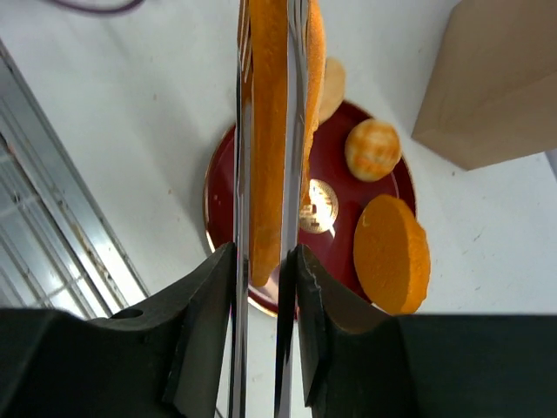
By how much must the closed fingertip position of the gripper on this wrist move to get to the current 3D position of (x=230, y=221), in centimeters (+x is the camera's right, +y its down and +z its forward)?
(-5.4, -0.7, 27.8)

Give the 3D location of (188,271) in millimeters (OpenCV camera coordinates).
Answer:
(-109, 69, 410)

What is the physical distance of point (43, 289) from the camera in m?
0.362

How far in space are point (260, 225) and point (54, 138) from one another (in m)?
0.351

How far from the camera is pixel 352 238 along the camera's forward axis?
1.571 feet

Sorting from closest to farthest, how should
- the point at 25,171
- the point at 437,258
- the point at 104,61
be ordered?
the point at 25,171 → the point at 104,61 → the point at 437,258

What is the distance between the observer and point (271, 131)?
0.146 metres

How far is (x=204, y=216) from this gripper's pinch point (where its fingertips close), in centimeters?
26.8

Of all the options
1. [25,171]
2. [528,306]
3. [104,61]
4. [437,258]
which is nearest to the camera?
[25,171]

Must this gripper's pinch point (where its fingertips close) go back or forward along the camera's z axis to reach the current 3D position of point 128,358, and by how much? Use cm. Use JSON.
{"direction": "back", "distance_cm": 11.1}

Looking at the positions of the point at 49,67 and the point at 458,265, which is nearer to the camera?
the point at 49,67

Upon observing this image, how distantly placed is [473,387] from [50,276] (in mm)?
430

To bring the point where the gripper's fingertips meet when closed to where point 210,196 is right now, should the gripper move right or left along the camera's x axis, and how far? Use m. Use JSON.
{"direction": "left", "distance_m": 0.076}

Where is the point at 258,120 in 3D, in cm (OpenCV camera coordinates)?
(-0.9, -4.0, 14.6)

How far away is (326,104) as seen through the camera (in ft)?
1.373

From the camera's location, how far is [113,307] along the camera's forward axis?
1.258 feet

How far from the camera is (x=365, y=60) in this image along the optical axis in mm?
514

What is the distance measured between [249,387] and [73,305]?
22.8 cm

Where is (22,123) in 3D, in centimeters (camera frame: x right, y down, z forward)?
(-28.1, -10.0, 36.9)

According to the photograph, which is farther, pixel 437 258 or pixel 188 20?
pixel 437 258

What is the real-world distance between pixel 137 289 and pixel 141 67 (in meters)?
0.265

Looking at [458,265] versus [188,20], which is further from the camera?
[458,265]

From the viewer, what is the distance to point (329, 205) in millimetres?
471

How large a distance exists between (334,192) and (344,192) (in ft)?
0.049

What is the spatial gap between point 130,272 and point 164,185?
0.354 feet

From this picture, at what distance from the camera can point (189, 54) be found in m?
0.429

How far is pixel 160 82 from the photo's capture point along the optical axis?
41.5 cm
